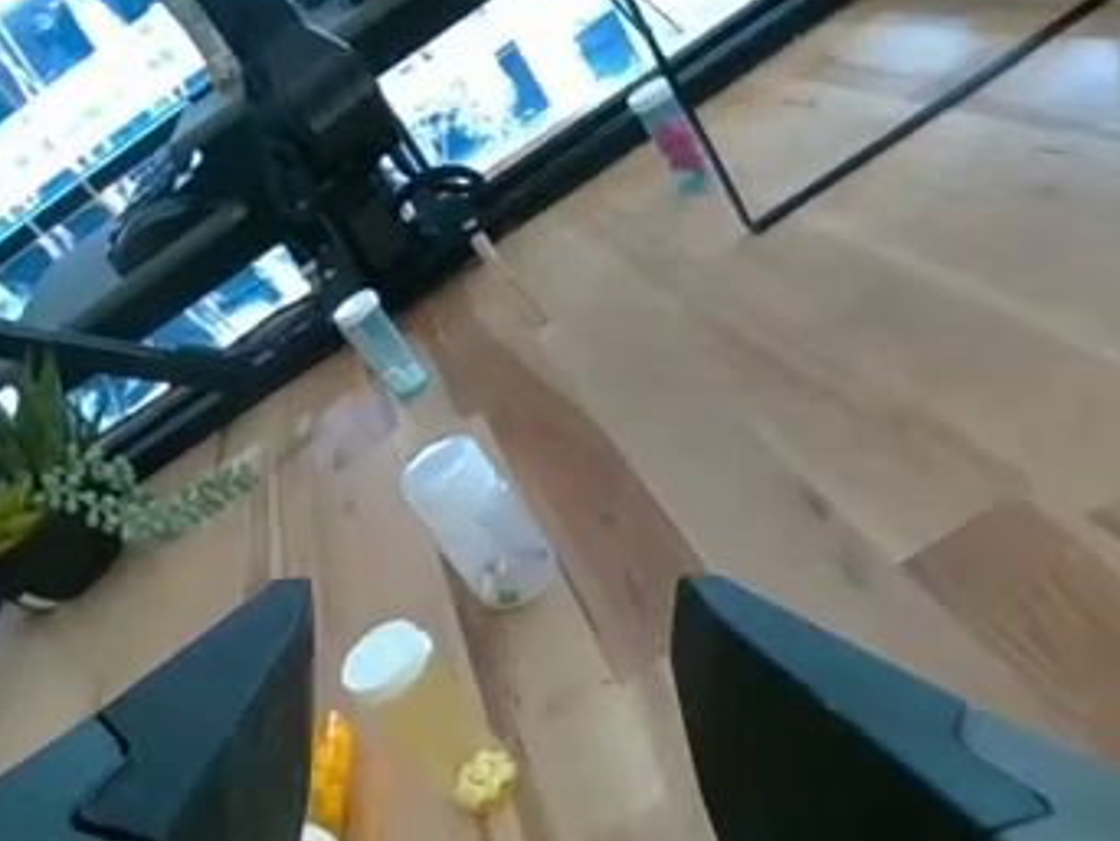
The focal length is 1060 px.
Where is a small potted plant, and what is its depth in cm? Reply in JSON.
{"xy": [37, 518], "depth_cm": 62.3}
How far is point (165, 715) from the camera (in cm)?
7.4
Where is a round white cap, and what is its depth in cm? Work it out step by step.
Position in the image: (384, 662)
Edge pixels: (355, 693), (420, 629)
Size in pixels = √((420 - 355)² + (693 - 629)²) = 91 px
Physical size ≈ 2.6 cm
Depth = focal length · physical size / size in pixels = 1060 · 2.6 / 91 = 30.3 cm
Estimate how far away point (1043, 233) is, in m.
0.38
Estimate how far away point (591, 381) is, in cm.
49.1
